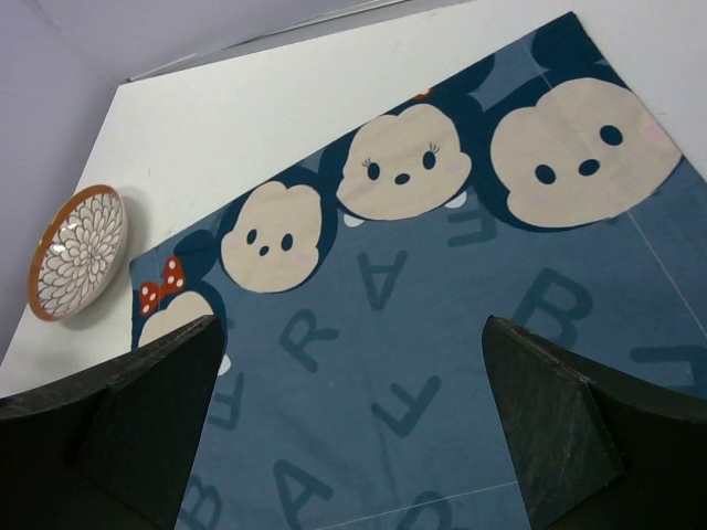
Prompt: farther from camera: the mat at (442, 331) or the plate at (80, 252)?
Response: plate

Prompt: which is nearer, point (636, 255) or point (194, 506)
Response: point (636, 255)

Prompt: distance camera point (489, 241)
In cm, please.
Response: 36.1

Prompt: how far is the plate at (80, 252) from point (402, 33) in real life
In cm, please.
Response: 54.8

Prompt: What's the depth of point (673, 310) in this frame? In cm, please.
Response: 28.5

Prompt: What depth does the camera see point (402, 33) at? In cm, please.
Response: 49.6

